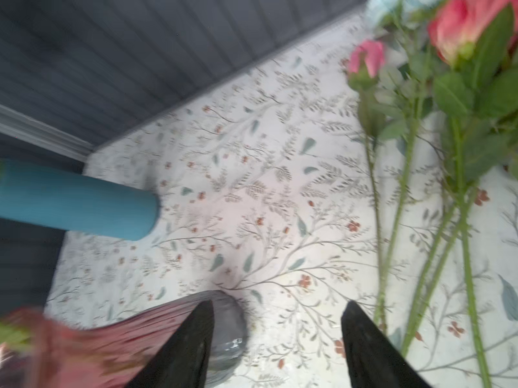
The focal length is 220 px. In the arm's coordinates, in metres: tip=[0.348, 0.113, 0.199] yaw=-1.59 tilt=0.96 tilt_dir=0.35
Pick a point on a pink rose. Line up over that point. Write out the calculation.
Pink rose: pixel (463, 18)
Going straight down, the gripper lands at: (350, 296)
Gap right in the image ~ 0.139 m
Gap up in the image ~ 0.207 m
Image right, in the arm's axes = (cos(yaw), sin(yaw)) = (cos(-1.59), sin(-1.59)) = (-0.019, -1.000)
Image up, in the arm's axes = (-sin(yaw), cos(yaw)) = (1.000, -0.019)
Move = gap right * image right + gap up * image up = 0.139 * (-0.019, -1.000) + 0.207 * (1.000, -0.019) = (0.204, -0.143) m
Goal = tip + move = (0.348, 0.113) + (0.204, -0.143) = (0.552, -0.030) m
Length of the move = sqrt(0.204**2 + (-0.143)**2) = 0.249 m
Lined up before moving (within 0.02 m)? 0.249 >= 0.02, so no
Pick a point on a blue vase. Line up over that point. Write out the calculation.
Blue vase: pixel (49, 197)
Going straight down, the gripper lands at: (350, 296)
Gap right in the image ~ -0.371 m
Gap up in the image ~ 0.121 m
Image right, in the arm's axes = (cos(yaw), sin(yaw)) = (cos(-1.59), sin(-1.59)) = (-0.019, -1.000)
Image up, in the arm's axes = (-sin(yaw), cos(yaw)) = (1.000, -0.019)
Move = gap right * image right + gap up * image up = -0.371 * (-0.019, -1.000) + 0.121 * (1.000, -0.019) = (0.128, 0.369) m
Goal = tip + move = (0.348, 0.113) + (0.128, 0.369) = (0.476, 0.482) m
Length of the move = sqrt(0.128**2 + 0.369**2) = 0.391 m
Lined up before moving (within 0.02 m)? 0.391 >= 0.02, so no
